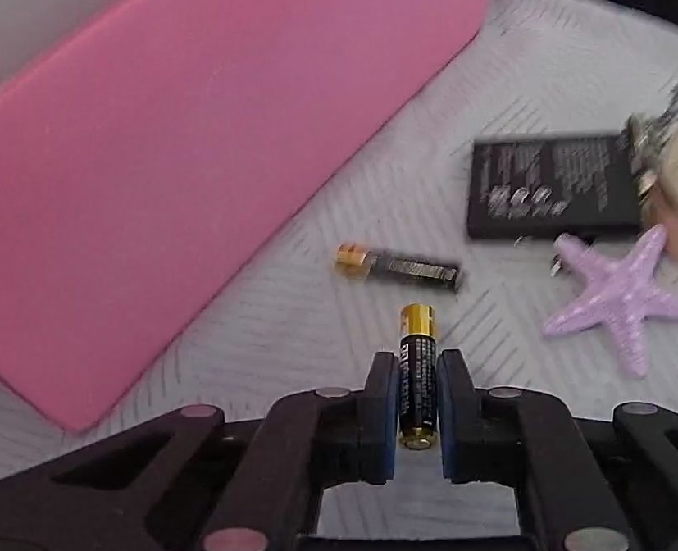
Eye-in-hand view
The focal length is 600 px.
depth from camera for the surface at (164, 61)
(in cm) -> I'd estimate 16.0 cm.
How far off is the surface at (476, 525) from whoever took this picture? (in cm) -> Close to 15.3 cm.
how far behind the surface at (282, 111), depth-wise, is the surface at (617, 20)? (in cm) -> Something like 6.8 cm.
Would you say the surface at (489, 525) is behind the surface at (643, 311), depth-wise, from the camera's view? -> no
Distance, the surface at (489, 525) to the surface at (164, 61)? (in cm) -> Just about 15.6 cm.
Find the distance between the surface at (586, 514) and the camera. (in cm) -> Roughly 6.1 cm.
